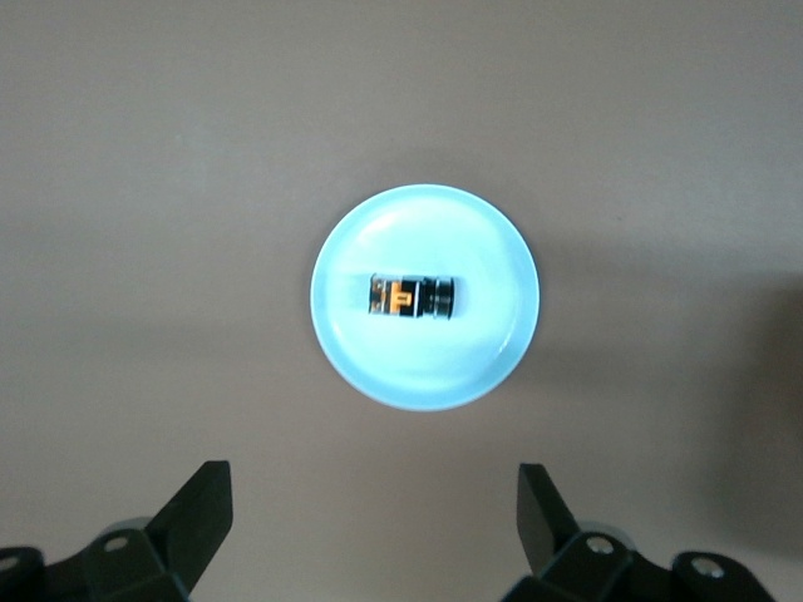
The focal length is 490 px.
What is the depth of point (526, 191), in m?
0.40
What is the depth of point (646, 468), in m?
0.43
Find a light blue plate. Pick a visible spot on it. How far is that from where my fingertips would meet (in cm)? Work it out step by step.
Where the fingertips would meet: at (374, 490), depth ≈ 16.4 cm
Light blue plate: at (424, 363), depth ≈ 41.8 cm
Ahead = object depth - fingertip depth = 41.8 - 16.4 = 25.4 cm
Right of the fingertips ≈ 2.7 cm
Down from the fingertips ≈ -1.4 cm
Straight-line distance = sqrt(ahead^2 + right^2 + down^2) = sqrt(25.4^2 + 2.7^2 + (-1.4)^2) = 25.6 cm
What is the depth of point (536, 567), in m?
0.13
